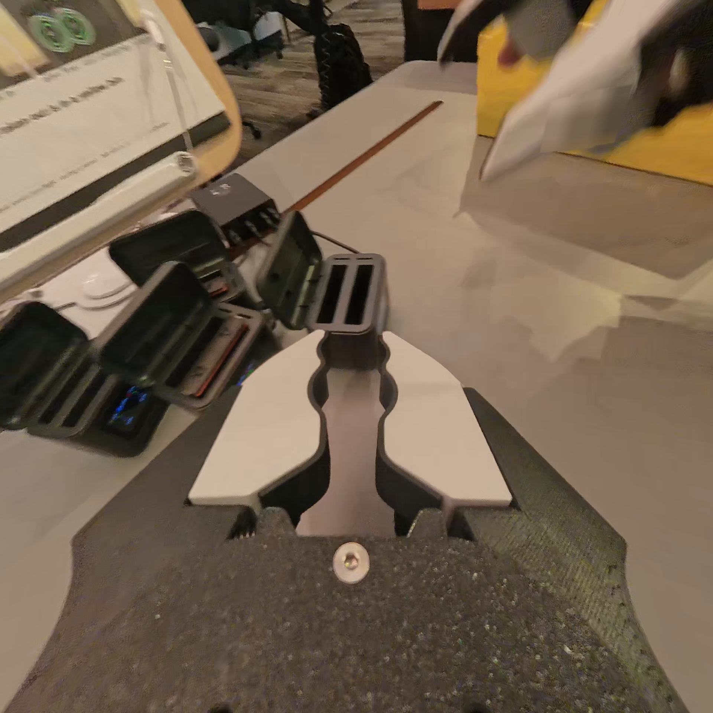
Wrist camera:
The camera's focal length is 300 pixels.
[INFO] the grey table near (521, 386) observed depth (millimeters): 202
[INFO] pixel (69, 289)–the yellow bin near (498, 96) distance (millimeters): 530
[INFO] the black power hub near (231, 197)/the wood-framed sign board near (96, 115) farther from lens: black power hub
[INFO] pixel (528, 613) depth estimate (millimeters): 44
[INFO] estimated 3D distance, the wood-framed sign board near (96, 115) to the black power hub near (231, 197) (millimeters): 154
[INFO] front-most of the yellow bin near (498, 96), pixel (298, 169): yellow bin near (498, 96)
